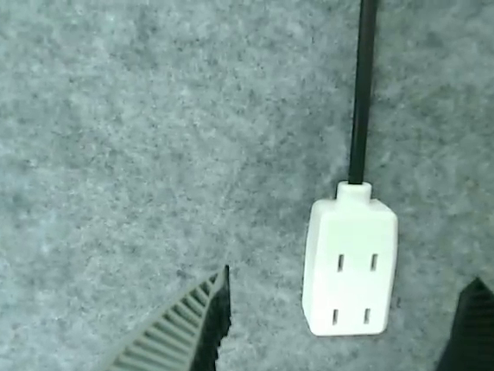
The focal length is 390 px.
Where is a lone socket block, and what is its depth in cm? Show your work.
Pixel: (350, 251)
Edge pixels: (344, 335), (356, 184)
Size in the image = √((356 - 344)² + (335 - 184)²) = 151 px
Physical size ≈ 5.7 cm
Depth = focal length · physical size / size in the image = 390 · 5.7 / 151 = 14.7 cm
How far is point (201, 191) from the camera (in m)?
0.148
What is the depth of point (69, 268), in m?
0.154
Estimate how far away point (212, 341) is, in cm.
10.1
